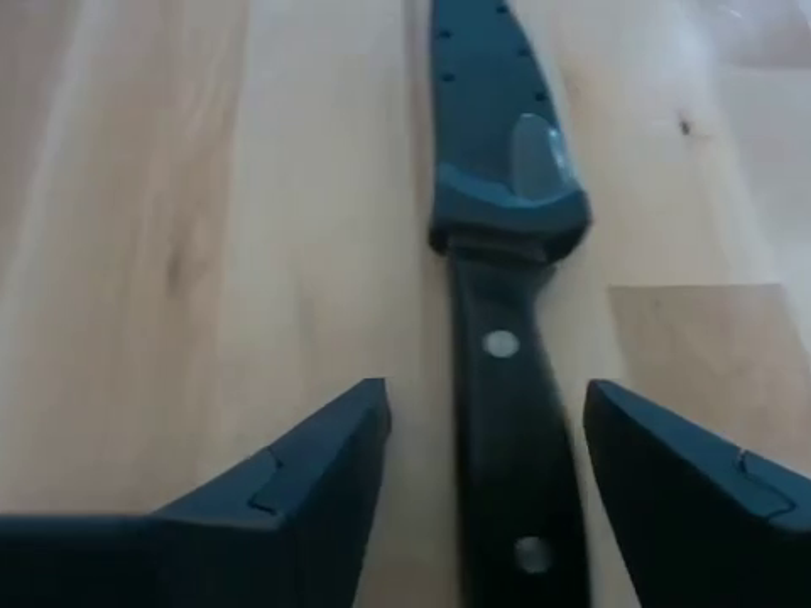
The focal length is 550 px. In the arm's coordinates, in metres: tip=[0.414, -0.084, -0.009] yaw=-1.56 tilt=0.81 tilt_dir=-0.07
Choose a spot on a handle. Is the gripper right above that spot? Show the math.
Handle: at (500, 389)
Where the gripper would land: (493, 405)
Error right in the image ≈ 0.000 m
Error up in the image ≈ -0.001 m
Image right, in the arm's axes = (cos(yaw), sin(yaw)) = (cos(-1.56), sin(-1.56)) = (0.011, -1.000)
Image up, in the arm's axes = (-sin(yaw), cos(yaw)) = (1.000, 0.011)
Move = error right × image right + error up × image up = 0.000 × (0.011, -1.000) + (-0.001) × (1.000, 0.011) = (-0.001, 0.000) m
Goal = tip + move = (0.414, -0.084) + (-0.001, 0.000) = (0.413, -0.084) m
Distance to move = √((-0.001)² + 0.000²) = 0.001 m
Lined up (within 0.02 m)? 0.001 < 0.02, so yes
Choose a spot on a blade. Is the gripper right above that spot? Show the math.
Blade: at (489, 102)
Where the gripper would land: (493, 405)
Error right in the image ≈ 0.001 m
Error up in the image ≈ 0.069 m
Image right, in the arm's axes = (cos(yaw), sin(yaw)) = (cos(-1.56), sin(-1.56)) = (0.011, -1.000)
Image up, in the arm's axes = (-sin(yaw), cos(yaw)) = (1.000, 0.011)
Move = error right × image right + error up × image up = 0.001 × (0.011, -1.000) + 0.069 × (1.000, 0.011) = (0.069, 0.000) m
Goal = tip + move = (0.414, -0.084) + (0.069, 0.000) = (0.483, -0.084) m
Distance to move = √(0.069² + 0.000²) = 0.069 m
Lined up (within 0.02 m)? 0.069 ≥ 0.02, so no
